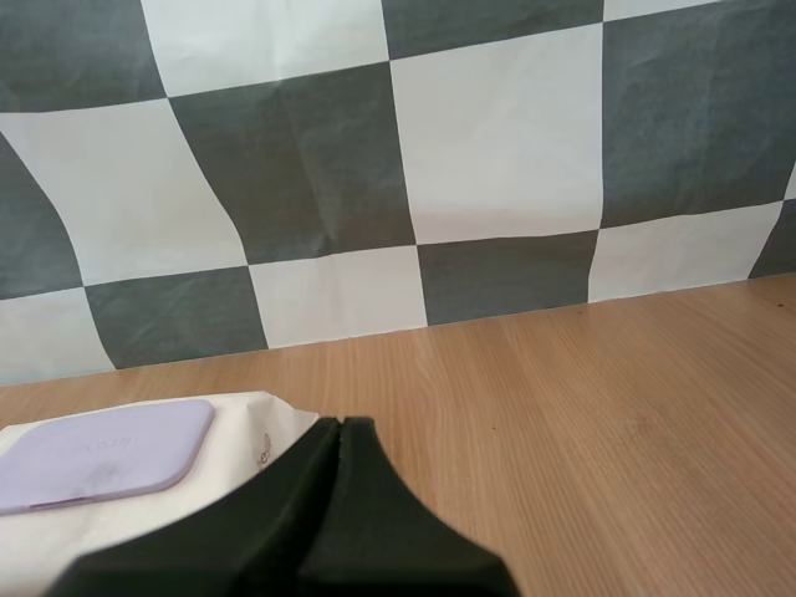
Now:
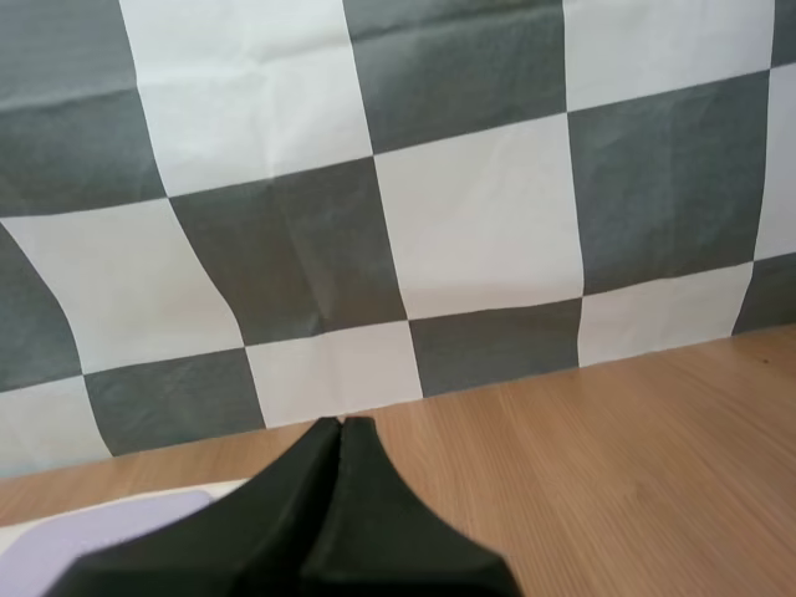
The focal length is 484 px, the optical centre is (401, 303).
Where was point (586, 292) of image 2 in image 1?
[603, 225]
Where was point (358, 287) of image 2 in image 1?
[367, 208]
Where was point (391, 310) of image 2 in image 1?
[399, 233]
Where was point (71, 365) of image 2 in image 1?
[71, 275]
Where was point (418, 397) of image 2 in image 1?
[422, 325]
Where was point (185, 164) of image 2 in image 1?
[187, 61]
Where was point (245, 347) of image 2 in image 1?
[248, 266]
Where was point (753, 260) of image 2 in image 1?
[783, 199]
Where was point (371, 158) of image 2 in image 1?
[387, 63]
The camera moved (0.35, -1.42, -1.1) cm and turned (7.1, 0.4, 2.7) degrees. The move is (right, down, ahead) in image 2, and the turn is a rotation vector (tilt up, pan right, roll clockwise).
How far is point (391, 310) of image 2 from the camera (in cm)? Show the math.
Match in image 1: (399, 233)
Lens distortion: small
Without the rotation = (399, 233) rotated by (-7.1, -0.4, -2.7) degrees = (394, 294)
Disparity in y = 294 − 310 = -16 px
Pixels from centre = 294 − 303 = -9 px
Depth = (focal length × move down − pixels from centre × move ahead) / disparity = (484 × (-1.42) − (-9) × (-1.1)) / (-16) = (-687.28 − 9.9) / (-16) = -697.18 / (-16) = 43.6 cm
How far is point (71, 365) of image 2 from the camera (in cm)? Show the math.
Match in image 1: (71, 275)
Lens distortion: small
Without the rotation = (71, 275) rotated by (-7.1, -0.4, -2.7) degrees = (66, 351)
Disparity in y = 351 − 365 = -14 px
Pixels from centre = 351 − 303 = 48 px
Depth = (focal length × move down − pixels from centre × move ahead) / disparity = (484 × (-1.42) − 48 × (-1.1)) / (-14) = (-687.28 − (-52.8)) / (-14) = -634.48 / (-14) = 45.3 cm
